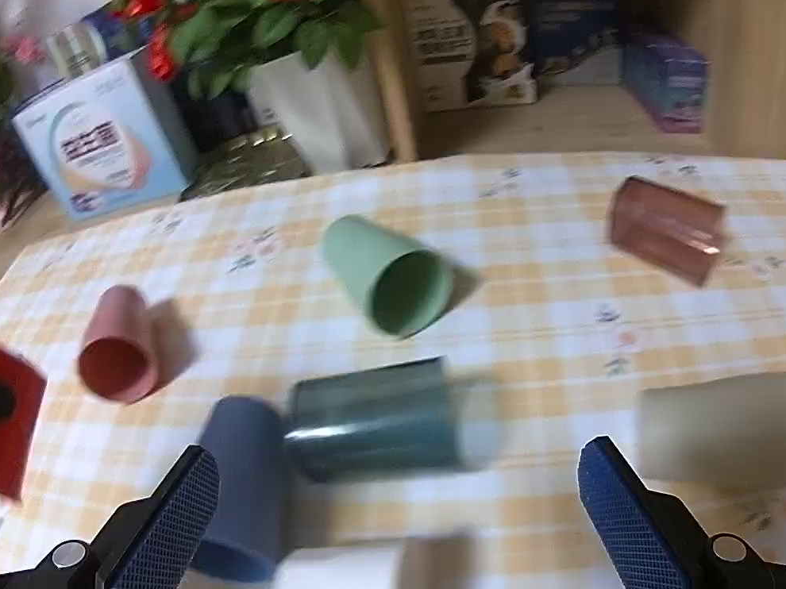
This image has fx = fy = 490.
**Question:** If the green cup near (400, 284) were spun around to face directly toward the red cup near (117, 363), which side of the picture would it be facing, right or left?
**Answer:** left

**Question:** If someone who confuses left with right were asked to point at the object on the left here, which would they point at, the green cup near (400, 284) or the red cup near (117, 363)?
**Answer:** the green cup

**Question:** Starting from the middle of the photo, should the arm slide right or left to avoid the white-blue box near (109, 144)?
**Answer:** right

